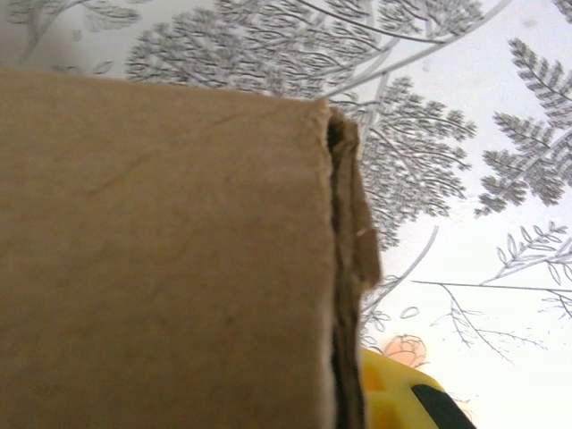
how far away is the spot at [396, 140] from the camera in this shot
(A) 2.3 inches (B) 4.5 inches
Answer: (B)
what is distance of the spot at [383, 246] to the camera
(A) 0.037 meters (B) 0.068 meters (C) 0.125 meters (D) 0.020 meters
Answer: (C)
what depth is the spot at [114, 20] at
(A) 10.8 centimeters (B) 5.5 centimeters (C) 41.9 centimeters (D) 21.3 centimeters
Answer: (A)
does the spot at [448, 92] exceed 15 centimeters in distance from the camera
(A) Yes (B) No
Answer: (B)
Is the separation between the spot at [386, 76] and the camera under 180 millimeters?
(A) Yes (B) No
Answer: (A)
